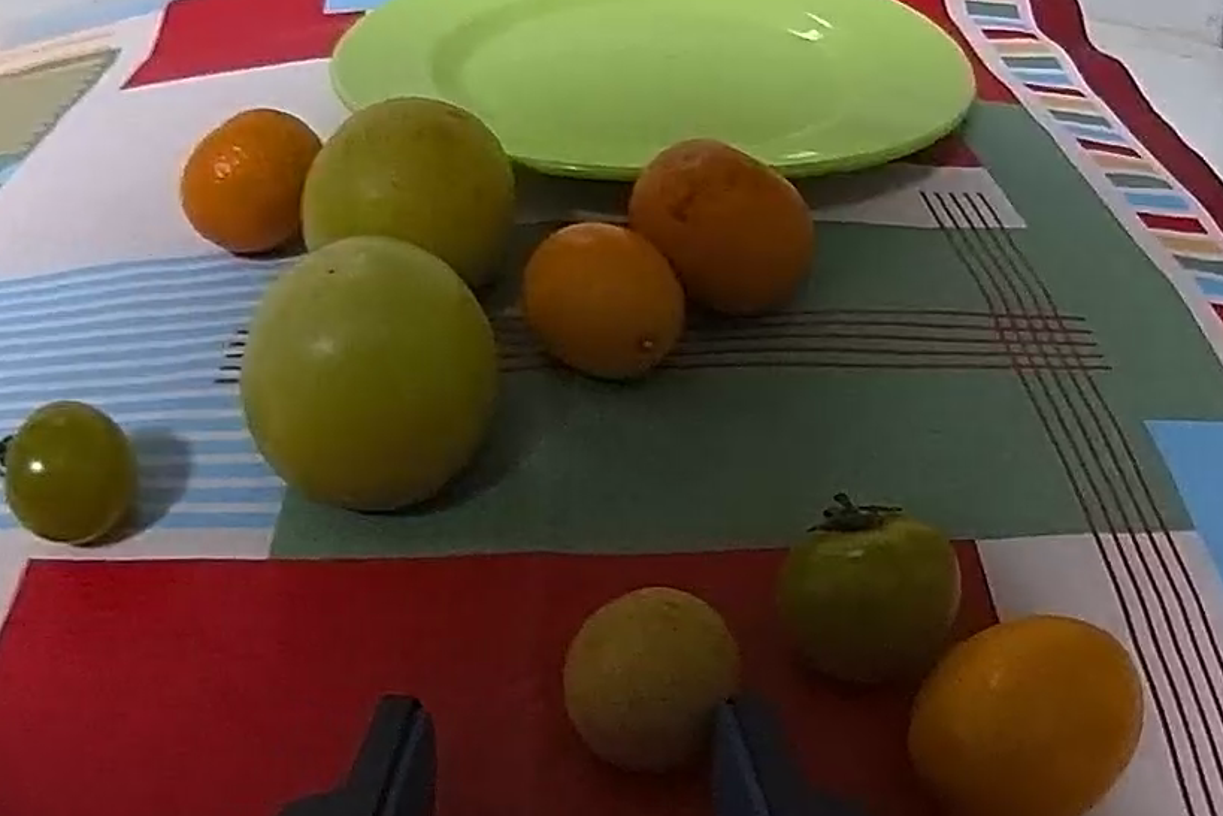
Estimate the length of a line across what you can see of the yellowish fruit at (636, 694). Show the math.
Physical span: about 2.7 cm
Edge pixels: (601, 757), (692, 596)
Span in pixels = sqrt((692 - 601)^2 + (757 - 596)^2) = 185 px
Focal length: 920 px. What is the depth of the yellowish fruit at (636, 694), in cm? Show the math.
Distance = focal length * physical span / span in pixels = 920 * 2.7 / 185 = 13.4 cm
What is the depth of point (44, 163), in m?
0.296
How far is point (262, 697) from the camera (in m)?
0.146
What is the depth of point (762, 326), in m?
0.208
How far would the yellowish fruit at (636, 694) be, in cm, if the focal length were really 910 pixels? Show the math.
Distance = focal length * physical span / span in pixels = 910 * 2.7 / 185 = 13.3 cm
